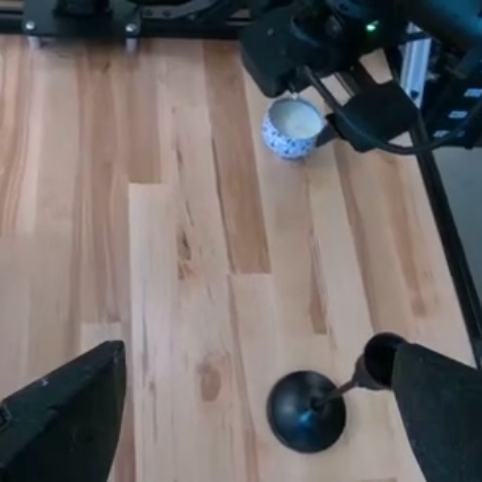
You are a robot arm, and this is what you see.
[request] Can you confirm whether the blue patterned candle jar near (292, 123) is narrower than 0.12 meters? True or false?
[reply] true
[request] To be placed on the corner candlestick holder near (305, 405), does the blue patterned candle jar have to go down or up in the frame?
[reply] down
